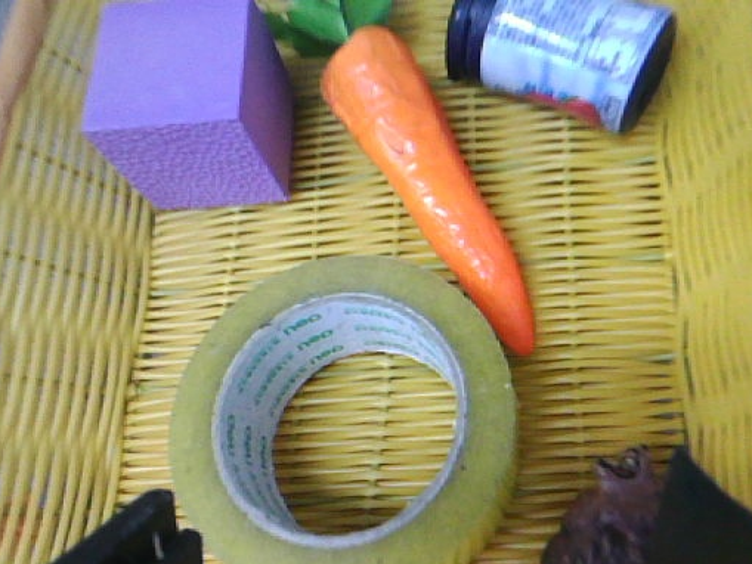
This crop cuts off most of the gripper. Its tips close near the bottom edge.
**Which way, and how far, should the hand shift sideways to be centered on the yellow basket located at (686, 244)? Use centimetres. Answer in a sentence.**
Measured left/right from the fingertips, the yellow basket located at (686, 244) sits 10.0 cm to the right.

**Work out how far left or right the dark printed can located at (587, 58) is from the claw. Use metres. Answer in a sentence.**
The left/right gap between the gripper fingers and the dark printed can located at (587, 58) measures 0.062 m to the right.

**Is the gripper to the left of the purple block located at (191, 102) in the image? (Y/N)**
N

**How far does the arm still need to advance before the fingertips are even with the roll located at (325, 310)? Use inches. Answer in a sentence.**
To be level with the roll located at (325, 310), the gripper must still advance 5.5 in.

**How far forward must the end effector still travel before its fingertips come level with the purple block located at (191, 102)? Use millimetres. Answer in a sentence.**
Looking down the gripper's axis, the fingertips are behind the purple block located at (191, 102) by 173 mm.

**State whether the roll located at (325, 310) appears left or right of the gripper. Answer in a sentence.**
With the gripper as reference, the roll located at (325, 310) sits to the left.

